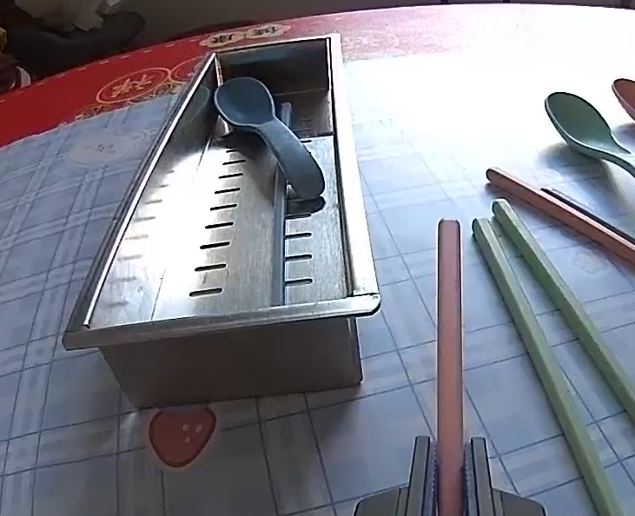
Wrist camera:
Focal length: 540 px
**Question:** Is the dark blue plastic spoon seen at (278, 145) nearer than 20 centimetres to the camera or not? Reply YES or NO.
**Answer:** NO

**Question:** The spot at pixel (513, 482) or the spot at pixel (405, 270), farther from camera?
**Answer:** the spot at pixel (405, 270)

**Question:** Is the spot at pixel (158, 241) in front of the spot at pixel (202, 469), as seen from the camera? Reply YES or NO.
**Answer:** NO

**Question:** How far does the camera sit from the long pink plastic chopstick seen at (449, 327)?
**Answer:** 13.6 centimetres

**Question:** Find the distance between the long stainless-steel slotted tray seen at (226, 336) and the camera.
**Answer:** 15.2 centimetres

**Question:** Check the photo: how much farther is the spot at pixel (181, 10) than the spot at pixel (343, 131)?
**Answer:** 94.2 centimetres

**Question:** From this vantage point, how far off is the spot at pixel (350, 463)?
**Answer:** 14.9 centimetres

